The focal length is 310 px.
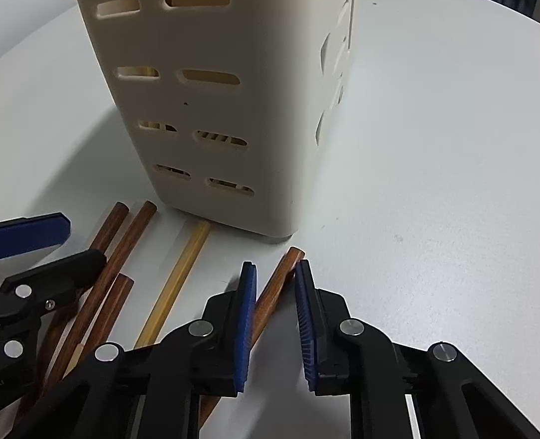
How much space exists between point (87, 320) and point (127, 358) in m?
0.06

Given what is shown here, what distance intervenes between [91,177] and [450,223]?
215 millimetres

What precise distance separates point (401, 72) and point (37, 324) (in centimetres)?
29.2

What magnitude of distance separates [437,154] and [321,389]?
0.523 ft

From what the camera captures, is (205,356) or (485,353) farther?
(485,353)

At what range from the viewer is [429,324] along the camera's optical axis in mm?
115

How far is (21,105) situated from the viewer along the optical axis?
24.2cm

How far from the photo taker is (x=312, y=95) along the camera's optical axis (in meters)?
0.09

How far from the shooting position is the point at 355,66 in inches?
8.88

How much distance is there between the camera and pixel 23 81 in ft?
0.92

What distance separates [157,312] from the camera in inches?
4.69

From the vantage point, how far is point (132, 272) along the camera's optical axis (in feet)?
0.43

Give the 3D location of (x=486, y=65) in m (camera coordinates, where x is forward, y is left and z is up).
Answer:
(0.242, -0.240, 0.165)

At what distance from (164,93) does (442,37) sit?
35.3 cm

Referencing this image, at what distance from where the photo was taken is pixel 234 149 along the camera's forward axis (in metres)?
0.10

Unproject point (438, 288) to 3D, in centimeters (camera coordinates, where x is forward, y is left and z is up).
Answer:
(12.4, -7.7, -3.3)

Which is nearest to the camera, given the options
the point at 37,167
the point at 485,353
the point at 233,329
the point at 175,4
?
the point at 175,4

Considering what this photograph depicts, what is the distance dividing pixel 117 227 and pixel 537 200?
0.26 meters

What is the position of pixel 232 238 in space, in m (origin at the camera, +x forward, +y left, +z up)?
(0.142, 0.017, -0.009)

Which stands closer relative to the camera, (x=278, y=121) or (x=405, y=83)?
(x=278, y=121)

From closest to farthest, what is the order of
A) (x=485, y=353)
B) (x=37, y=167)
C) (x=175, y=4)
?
1. (x=175, y=4)
2. (x=485, y=353)
3. (x=37, y=167)

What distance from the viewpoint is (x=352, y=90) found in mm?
205

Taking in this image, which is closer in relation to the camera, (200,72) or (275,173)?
(200,72)
